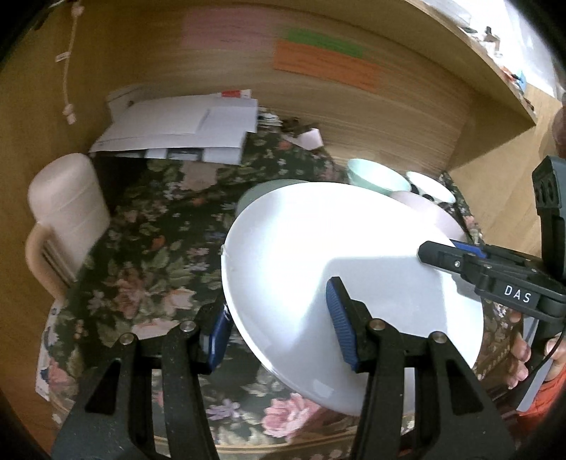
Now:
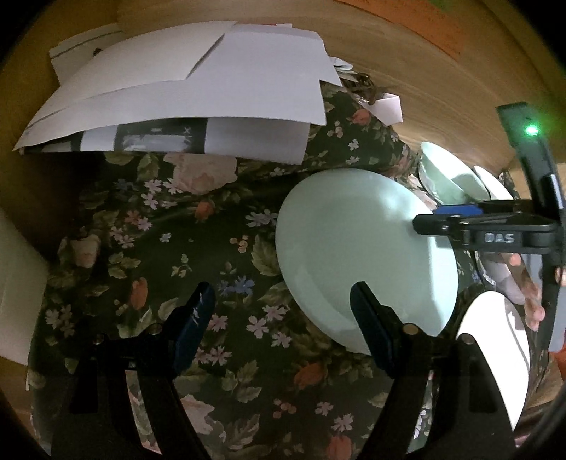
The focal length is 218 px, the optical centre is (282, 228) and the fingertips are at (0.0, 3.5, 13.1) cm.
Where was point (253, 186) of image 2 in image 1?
[225, 189]
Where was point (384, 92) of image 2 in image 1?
[308, 128]
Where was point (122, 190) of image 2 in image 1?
[152, 187]
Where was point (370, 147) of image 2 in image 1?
[295, 163]
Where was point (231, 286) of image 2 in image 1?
[211, 235]
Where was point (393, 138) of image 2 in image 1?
[314, 157]
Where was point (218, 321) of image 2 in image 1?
[203, 250]
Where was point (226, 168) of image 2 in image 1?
[211, 176]
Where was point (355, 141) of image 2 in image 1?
[282, 160]
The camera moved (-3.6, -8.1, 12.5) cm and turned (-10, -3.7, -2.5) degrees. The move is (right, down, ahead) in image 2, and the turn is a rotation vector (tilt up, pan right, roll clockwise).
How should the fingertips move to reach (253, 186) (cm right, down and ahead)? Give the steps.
Same point in image 1: (225, 189)
Lens distortion: too large to triangulate
Depth ≈ 18.7 cm
Right of the camera = (x − centre x) × depth ÷ focal length = (253 − 282) × 18.7 ÷ 218 = -2.5 cm
Down from the camera = (y − centre y) × depth ÷ focal length = (186 − 228) × 18.7 ÷ 218 = -3.6 cm
Offset = (right, down, depth) − fingertips = (-2.5, -3.6, 18.7) − (0.0, 3.5, 13.1) = (-2.5, -7.1, 5.6) cm
Would closing now pinch that exact spot? no
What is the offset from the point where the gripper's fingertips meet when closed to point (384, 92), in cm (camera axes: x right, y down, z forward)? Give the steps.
Same point in image 1: (308, 128)
Lens distortion: too large to triangulate
Depth ≈ 18.4 cm
Right of the camera ≈ 11.1 cm
Down from the camera ≈ -14.7 cm
Offset = (right, down, depth) − fingertips = (11.1, -14.7, 18.4) − (0.0, 3.5, 13.1) = (11.1, -18.2, 5.3) cm
Would closing now pinch that exact spot? no
